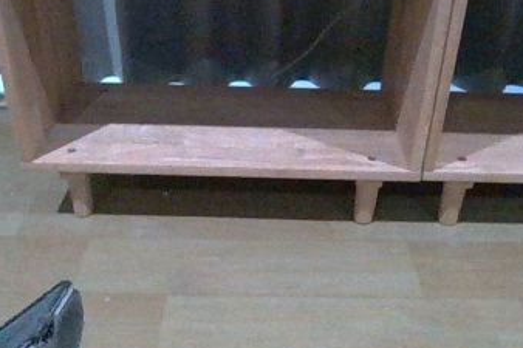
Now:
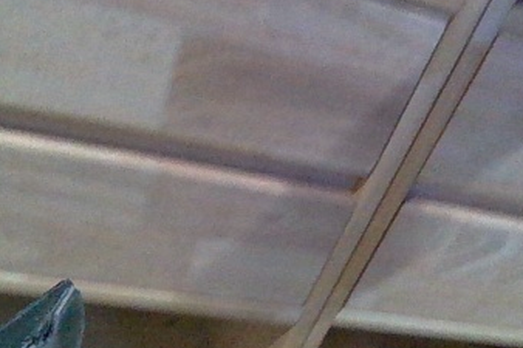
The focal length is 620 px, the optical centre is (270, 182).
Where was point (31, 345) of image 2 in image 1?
on the gripper
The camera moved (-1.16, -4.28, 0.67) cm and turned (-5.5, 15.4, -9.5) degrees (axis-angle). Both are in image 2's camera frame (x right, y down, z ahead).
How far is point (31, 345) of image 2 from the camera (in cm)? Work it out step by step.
Same point in image 1: it moves with the camera, so can't triangulate
Depth ≈ 8.2 cm
